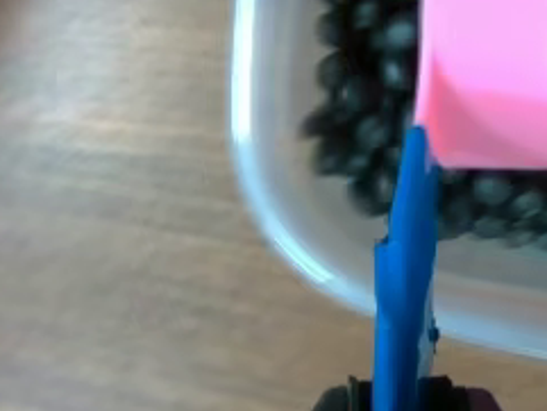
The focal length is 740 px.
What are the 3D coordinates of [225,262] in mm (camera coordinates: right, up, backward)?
(-13, -17, -228)

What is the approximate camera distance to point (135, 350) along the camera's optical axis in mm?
239

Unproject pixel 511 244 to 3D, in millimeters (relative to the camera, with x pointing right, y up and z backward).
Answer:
(58, -10, -174)

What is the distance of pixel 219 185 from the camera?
8.89 inches

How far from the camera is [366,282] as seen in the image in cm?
14.1

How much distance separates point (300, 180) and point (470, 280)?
58 mm

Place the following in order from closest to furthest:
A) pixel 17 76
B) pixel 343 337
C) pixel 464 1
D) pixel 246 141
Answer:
1. pixel 464 1
2. pixel 246 141
3. pixel 343 337
4. pixel 17 76

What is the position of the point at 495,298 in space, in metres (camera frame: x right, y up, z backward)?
(0.051, -0.021, -0.163)

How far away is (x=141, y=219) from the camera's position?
234mm

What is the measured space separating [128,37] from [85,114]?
1.07 inches

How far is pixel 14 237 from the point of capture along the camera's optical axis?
24.8 centimetres

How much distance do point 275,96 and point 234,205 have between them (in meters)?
0.087

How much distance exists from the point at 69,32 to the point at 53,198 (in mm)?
51

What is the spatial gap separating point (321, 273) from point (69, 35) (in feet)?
0.439

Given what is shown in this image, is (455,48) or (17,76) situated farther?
(17,76)

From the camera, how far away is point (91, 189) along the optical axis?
0.782 feet

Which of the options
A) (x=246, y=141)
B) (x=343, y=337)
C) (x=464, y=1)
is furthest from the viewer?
(x=343, y=337)

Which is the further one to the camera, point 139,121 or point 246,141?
point 139,121

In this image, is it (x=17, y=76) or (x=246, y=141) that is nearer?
(x=246, y=141)

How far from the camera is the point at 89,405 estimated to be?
246mm

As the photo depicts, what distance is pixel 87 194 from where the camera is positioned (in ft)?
0.784

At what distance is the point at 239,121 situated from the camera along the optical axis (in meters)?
0.144

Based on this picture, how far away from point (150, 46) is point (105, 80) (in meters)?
0.018
